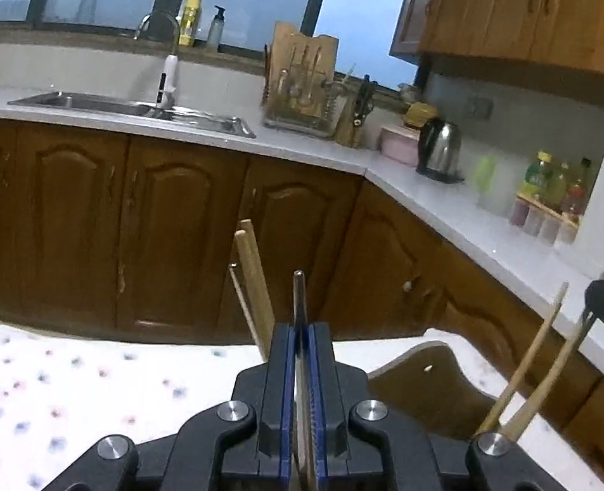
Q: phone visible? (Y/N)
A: N
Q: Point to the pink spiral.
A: I can't tell, because I don't see any pink spiral.
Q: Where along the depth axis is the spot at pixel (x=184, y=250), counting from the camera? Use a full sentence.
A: Judging by eye, the spot at pixel (x=184, y=250) is 1158 millimeters from the camera.
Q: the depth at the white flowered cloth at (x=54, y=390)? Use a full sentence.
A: From where the picture was taken, the white flowered cloth at (x=54, y=390) is about 284 millimeters away.
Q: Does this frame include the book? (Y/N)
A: N
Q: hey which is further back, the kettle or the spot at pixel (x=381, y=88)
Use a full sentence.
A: When the kettle and the spot at pixel (x=381, y=88) are compared by camera distance, the farther is the spot at pixel (x=381, y=88).
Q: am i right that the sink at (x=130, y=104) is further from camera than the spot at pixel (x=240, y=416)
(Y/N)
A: Y
